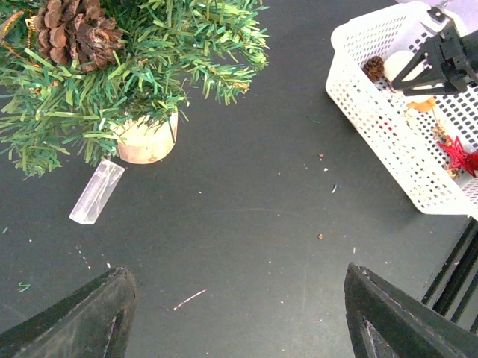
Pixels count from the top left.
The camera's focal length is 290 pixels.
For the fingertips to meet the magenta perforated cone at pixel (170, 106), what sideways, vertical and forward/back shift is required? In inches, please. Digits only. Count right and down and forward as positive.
Not in frame.
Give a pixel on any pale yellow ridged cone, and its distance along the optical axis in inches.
Not in view.
On which side, left or right, of the fingers is the pine cone at pixel (75, 30)?
left
